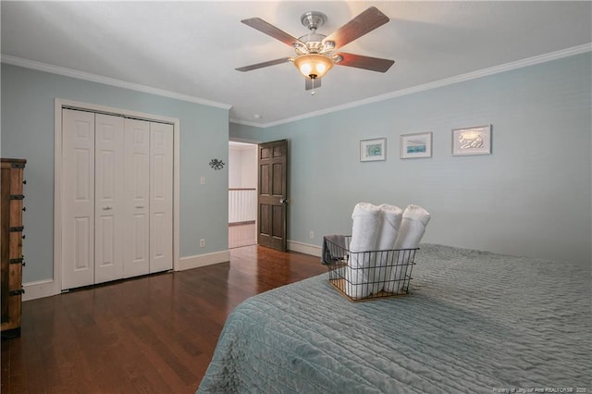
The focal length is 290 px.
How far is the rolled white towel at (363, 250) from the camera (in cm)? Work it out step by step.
Edges: (368, 203), (357, 299)
Real size ≈ 35.8 cm
Size in the image = √((368 − 357)² + (299 − 203)²) = 97 px
Distance from the camera = focal length × real size ÷ size in the image = 290 × 35.8 ÷ 97 = 107.0 cm
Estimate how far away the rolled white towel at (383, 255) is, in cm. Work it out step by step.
Edges: (389, 204), (381, 291)
Real size ≈ 33.2 cm
Size in the image = √((389 − 381)² + (291 − 204)²) = 87 px
Distance from the camera = focal length × real size ÷ size in the image = 290 × 33.2 ÷ 87 = 110.7 cm
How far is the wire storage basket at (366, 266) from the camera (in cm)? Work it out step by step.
Edges: (322, 263), (412, 276)
Real size ≈ 34.4 cm
Size in the image = √((412 − 322)² + (276 − 263)²) = 91 px
Distance from the camera = focal length × real size ÷ size in the image = 290 × 34.4 ÷ 91 = 109.6 cm
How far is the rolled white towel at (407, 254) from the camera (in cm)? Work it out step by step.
Edges: (419, 206), (391, 293)
Real size ≈ 36.2 cm
Size in the image = √((419 − 391)² + (293 − 206)²) = 91 px
Distance from the camera = focal length × real size ÷ size in the image = 290 × 36.2 ÷ 91 = 115.4 cm
